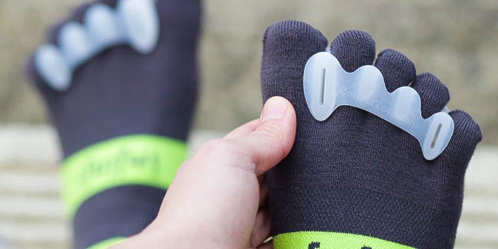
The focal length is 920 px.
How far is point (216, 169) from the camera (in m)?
0.381
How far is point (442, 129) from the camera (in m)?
0.425
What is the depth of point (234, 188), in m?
0.381
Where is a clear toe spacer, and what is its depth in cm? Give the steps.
Position in the image: (372, 101)
Opposite edges: (305, 69), (451, 135)
Apparent size = sqrt((451 - 305)**2 + (135 - 69)**2) = 160 px
Actual size ~ 7.3 cm
Distance = focal length * actual size / apparent size = 920 * 7.3 / 160 = 42.0 cm
